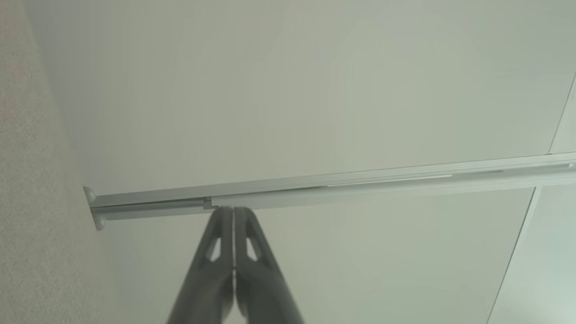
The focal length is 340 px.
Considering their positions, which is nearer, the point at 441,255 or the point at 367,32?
the point at 367,32

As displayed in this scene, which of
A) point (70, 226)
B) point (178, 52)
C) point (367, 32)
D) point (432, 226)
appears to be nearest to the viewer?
point (70, 226)

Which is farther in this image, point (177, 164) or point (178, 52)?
point (177, 164)

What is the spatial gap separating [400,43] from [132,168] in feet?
1.860

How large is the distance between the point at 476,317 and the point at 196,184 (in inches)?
36.94

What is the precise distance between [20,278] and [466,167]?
0.856 meters

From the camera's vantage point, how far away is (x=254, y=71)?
2.080ft

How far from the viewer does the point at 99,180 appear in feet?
2.106

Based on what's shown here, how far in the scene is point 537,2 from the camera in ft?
2.270

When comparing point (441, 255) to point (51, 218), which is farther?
point (441, 255)

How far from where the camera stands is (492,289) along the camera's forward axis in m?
1.008

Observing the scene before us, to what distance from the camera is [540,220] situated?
931 millimetres

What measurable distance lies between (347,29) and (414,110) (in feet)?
0.728

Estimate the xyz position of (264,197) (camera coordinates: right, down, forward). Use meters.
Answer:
(-0.053, 0.079, 0.755)

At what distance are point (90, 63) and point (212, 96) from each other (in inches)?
8.63

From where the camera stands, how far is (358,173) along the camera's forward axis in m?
0.783

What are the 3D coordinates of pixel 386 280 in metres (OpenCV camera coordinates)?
(0.261, 0.318, 0.917)

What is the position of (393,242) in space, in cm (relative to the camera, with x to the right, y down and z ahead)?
(26.0, 20.1, 86.9)

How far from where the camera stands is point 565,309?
1.122 meters

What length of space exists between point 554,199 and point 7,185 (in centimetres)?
111.0

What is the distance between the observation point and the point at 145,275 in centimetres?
76.9

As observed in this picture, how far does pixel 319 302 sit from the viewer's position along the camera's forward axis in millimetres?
907

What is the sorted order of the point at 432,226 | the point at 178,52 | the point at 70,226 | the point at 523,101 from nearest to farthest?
the point at 70,226 → the point at 178,52 → the point at 523,101 → the point at 432,226
